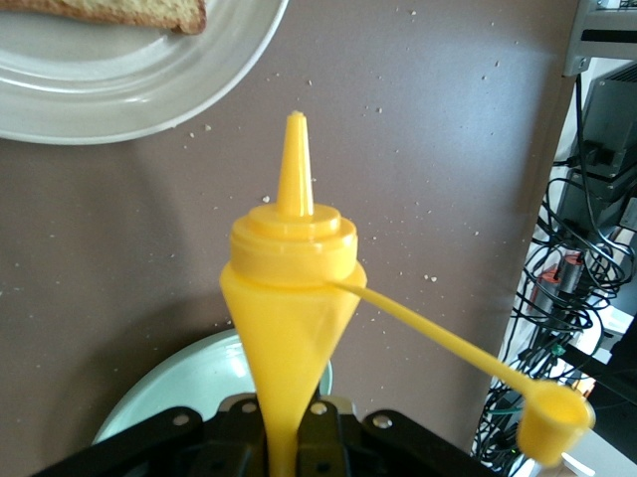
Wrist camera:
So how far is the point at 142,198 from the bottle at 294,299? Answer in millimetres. 146 millimetres
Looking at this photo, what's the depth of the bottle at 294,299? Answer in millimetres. 104 millimetres
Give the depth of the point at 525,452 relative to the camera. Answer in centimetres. 8.6 centimetres
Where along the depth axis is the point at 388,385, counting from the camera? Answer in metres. 0.481 metres
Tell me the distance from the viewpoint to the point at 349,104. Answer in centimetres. 26.7 centimetres
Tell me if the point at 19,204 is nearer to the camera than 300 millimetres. yes
